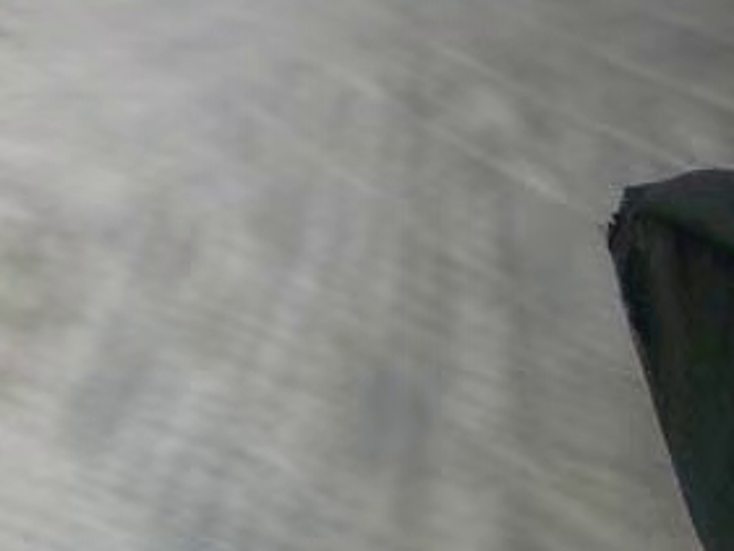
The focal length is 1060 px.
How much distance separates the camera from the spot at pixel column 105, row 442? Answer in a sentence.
That's 54.8 centimeters.
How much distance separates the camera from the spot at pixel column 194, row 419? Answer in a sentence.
That's 56.1 centimeters.
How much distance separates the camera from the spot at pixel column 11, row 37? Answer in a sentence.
That's 89.3 centimeters.
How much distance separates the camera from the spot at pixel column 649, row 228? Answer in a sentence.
That's 10.3 centimeters.
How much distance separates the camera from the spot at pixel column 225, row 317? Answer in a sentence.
That's 62.2 centimeters.
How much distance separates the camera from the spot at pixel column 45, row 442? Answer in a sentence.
That's 54.7 centimeters.
